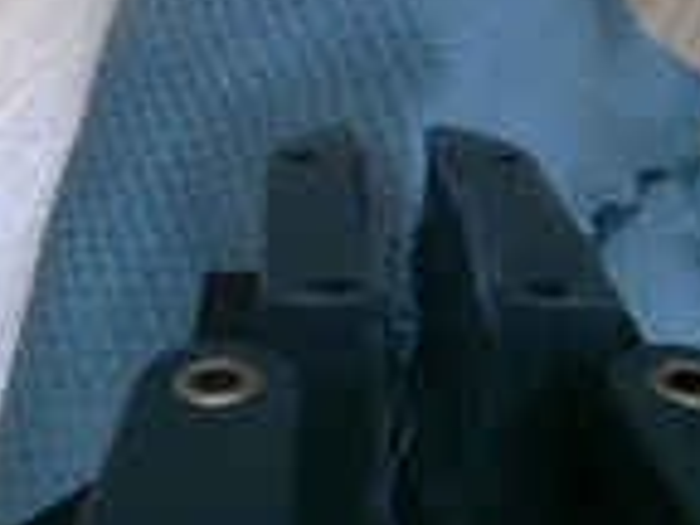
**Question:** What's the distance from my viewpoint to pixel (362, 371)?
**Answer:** 80 millimetres

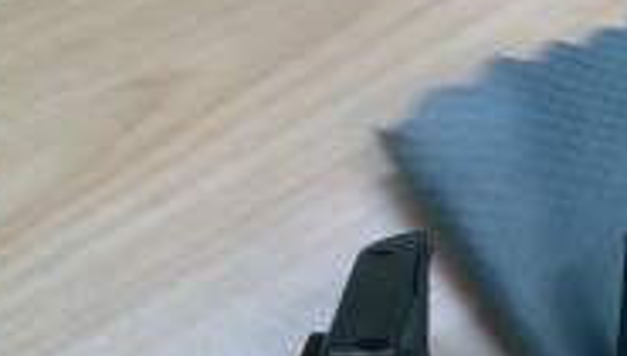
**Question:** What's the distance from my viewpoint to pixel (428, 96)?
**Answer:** 139 millimetres

